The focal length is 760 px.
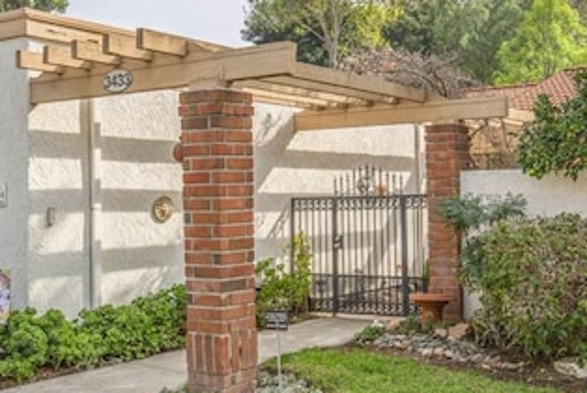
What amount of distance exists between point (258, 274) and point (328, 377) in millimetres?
3749

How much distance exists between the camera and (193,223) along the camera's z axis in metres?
6.36

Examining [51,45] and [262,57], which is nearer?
[262,57]

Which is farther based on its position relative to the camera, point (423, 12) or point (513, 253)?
point (423, 12)

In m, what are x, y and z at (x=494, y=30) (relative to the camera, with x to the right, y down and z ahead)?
(7.78, -6.42, 28.79)

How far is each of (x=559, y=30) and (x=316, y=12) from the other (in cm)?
869

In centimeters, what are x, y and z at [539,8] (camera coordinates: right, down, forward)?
(865, -663, 2597)

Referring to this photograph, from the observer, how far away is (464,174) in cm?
924

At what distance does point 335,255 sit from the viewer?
10749 millimetres

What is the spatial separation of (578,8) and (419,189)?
29.7 m

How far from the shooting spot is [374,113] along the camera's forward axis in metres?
10.0

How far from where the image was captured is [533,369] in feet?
22.5

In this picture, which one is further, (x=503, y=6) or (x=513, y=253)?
(x=503, y=6)

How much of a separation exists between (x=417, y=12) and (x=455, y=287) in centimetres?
2309

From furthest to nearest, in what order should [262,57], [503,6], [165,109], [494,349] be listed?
1. [503,6]
2. [165,109]
3. [494,349]
4. [262,57]

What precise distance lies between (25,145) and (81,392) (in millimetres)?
2722

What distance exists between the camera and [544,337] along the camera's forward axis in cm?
670

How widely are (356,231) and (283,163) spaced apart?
1.77 metres

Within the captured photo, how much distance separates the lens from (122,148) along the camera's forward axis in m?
9.13

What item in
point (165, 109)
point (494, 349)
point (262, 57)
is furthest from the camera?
point (165, 109)

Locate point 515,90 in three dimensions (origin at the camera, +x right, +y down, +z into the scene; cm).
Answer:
(589, -281, 1970)

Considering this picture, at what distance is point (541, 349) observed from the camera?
6834mm

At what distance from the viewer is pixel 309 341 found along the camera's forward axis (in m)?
8.73
